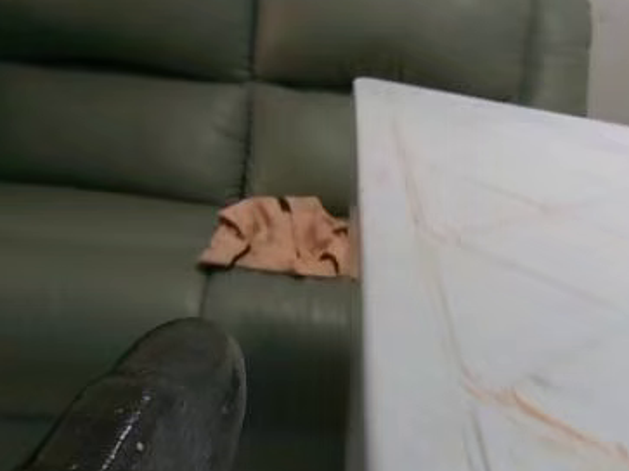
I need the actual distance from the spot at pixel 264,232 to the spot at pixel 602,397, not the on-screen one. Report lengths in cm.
About 82.0 cm.
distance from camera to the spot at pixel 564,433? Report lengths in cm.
About 22.4 cm.
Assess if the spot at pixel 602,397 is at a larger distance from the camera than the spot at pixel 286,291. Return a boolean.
False
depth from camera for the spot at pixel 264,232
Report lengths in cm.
About 104.7 cm.
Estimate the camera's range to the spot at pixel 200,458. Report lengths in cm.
About 8.4 cm.
